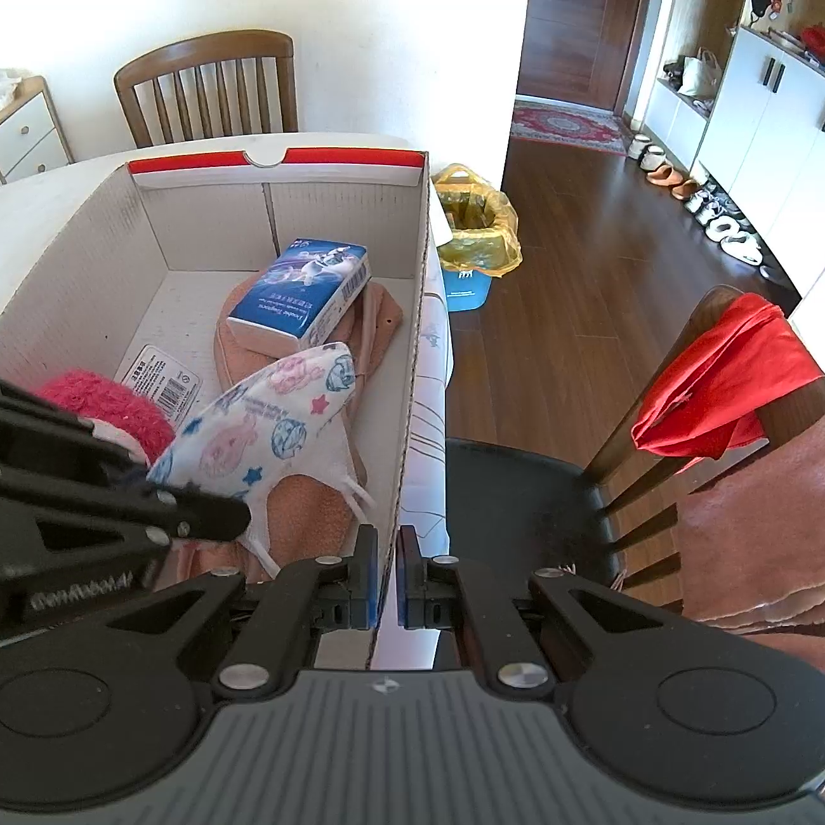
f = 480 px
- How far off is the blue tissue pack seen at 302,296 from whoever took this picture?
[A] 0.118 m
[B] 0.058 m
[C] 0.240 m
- C
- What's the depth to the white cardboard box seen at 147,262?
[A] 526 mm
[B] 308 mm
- B
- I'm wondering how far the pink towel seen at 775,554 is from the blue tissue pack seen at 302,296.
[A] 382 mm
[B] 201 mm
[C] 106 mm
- A
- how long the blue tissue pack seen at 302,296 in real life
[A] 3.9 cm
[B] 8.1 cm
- B
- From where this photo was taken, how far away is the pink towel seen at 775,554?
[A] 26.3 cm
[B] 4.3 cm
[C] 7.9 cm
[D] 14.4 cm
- A
